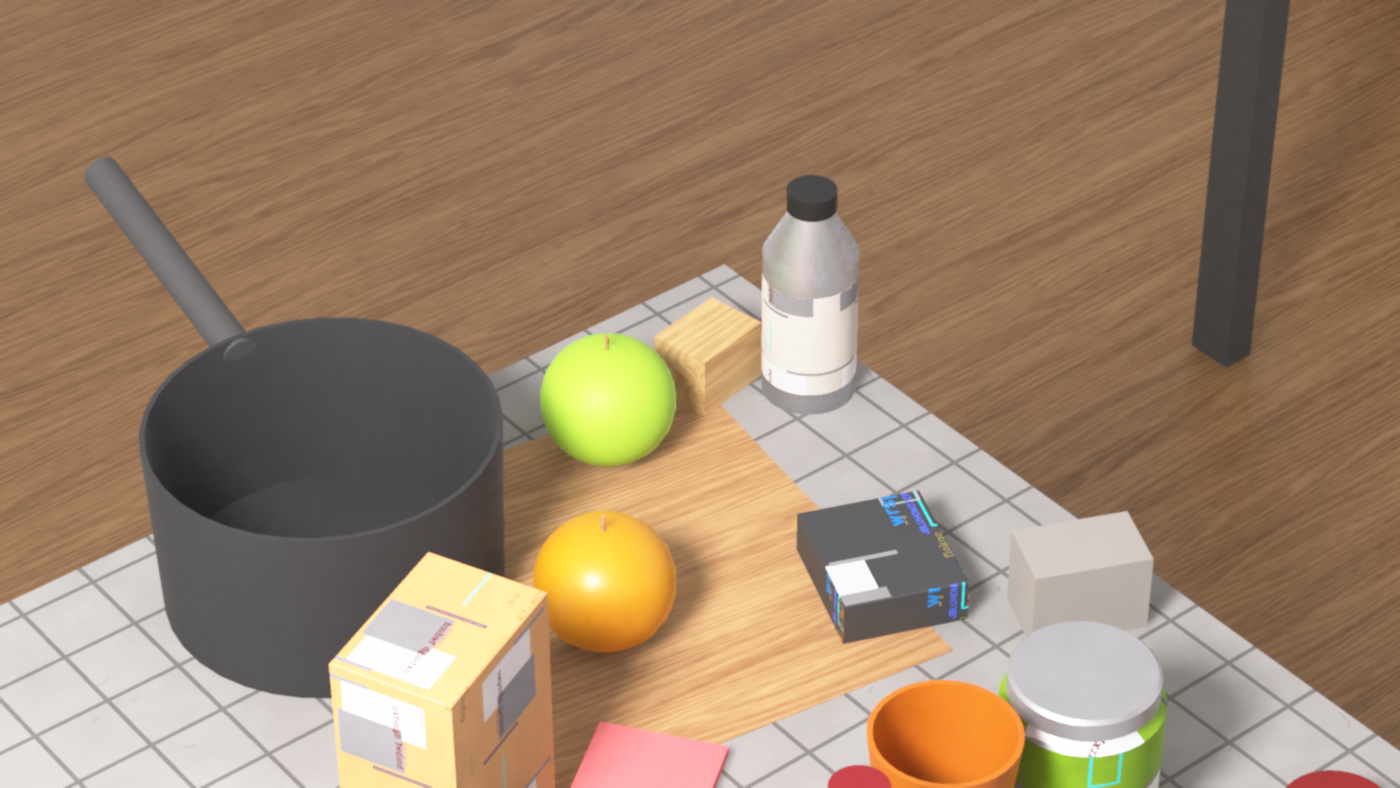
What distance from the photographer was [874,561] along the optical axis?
2.016 metres

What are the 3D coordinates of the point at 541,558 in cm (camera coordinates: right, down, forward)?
(-8.7, 9.1, 197.6)

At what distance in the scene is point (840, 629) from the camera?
6.567ft

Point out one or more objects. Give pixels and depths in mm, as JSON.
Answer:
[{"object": "block", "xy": [1080, 573], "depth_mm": 1977}]

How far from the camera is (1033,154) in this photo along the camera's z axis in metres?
3.761

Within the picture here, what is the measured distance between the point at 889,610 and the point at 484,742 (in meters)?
0.304

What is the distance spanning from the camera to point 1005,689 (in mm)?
1853

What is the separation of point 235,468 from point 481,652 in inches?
14.40

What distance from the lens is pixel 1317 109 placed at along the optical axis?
3.827m

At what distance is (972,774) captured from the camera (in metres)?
1.849

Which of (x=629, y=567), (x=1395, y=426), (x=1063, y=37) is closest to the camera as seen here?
(x=629, y=567)

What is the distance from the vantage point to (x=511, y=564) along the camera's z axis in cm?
205.8

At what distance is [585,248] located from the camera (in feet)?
11.908

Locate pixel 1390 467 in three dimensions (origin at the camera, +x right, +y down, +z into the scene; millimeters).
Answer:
(644, 69, 3346)

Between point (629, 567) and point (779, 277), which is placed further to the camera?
point (779, 277)

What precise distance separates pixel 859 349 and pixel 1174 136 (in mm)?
508

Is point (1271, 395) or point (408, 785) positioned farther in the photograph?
point (1271, 395)

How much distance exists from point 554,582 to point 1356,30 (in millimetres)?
2206
